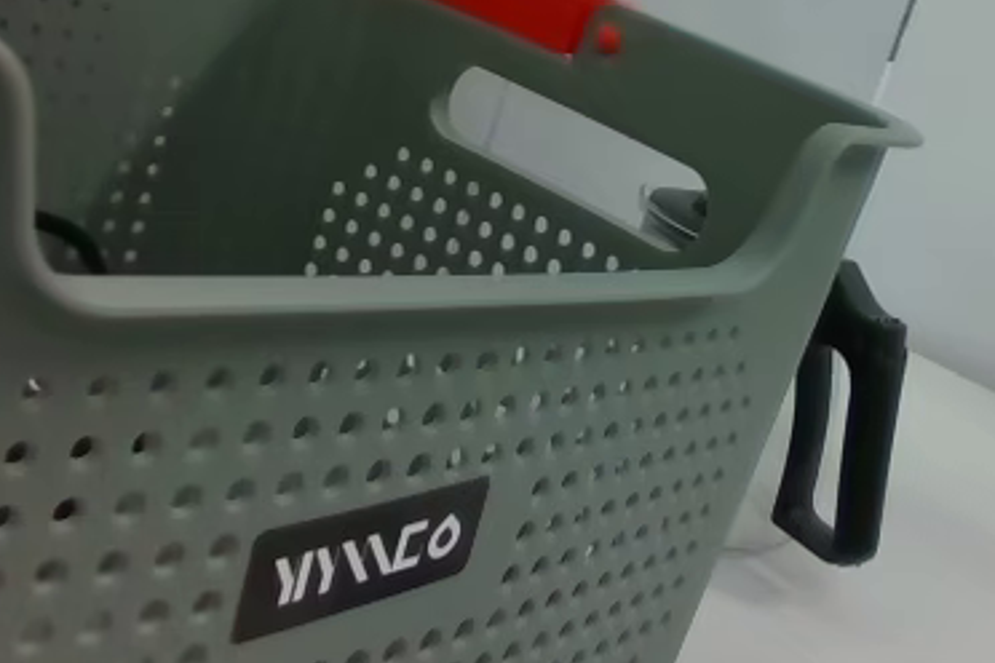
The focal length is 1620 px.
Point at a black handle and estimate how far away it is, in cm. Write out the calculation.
Pixel: (857, 327)
Opposite edges: (821, 560), (863, 282)
Span in the image = sqrt((863 - 821)^2 + (560 - 282)^2) = 281 px
Real span: about 10.3 cm
Depth = focal length * real span / span in the image = 1620 * 10.3 / 281 = 59.4 cm
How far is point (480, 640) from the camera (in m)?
0.341
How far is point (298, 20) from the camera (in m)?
0.543
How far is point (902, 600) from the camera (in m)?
0.634
